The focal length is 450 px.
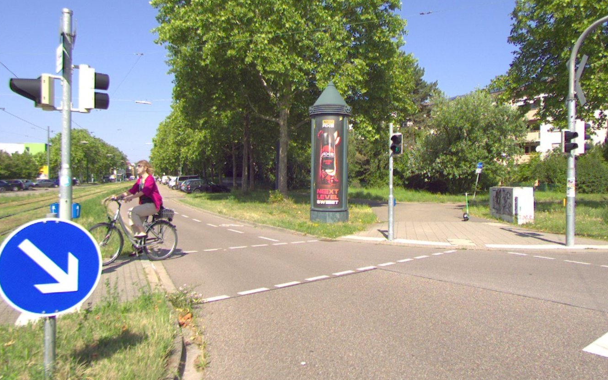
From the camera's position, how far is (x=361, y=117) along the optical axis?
23.1 m

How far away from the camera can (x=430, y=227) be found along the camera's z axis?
1630cm

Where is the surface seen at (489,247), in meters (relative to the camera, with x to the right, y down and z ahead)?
(4.50, 1.35, 11.14)

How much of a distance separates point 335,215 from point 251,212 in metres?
4.86

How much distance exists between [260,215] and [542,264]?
39.1ft

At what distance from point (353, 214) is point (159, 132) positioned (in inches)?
2061

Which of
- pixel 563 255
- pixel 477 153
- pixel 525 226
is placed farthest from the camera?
pixel 477 153

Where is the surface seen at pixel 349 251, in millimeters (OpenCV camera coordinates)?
(1036, 1341, 10288)

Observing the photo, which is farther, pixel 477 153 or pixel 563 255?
pixel 477 153

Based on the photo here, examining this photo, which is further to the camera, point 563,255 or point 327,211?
point 327,211

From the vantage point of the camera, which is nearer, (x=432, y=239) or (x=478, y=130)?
(x=432, y=239)

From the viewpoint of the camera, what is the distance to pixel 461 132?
1494 inches

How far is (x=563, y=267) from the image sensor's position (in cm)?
852

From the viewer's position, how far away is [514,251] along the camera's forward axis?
10.6 meters

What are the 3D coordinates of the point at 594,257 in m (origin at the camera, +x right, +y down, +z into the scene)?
(6.14, 1.38, 9.73)

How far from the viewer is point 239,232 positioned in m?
13.8

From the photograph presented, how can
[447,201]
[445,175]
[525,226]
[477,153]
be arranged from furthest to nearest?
[445,175]
[477,153]
[447,201]
[525,226]

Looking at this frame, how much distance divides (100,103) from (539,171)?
45922 mm

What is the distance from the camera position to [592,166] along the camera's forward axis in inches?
1783

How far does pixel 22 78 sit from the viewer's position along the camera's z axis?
574 cm

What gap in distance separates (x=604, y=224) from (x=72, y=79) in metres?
17.0

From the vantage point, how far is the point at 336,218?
1707 cm

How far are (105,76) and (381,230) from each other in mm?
10791
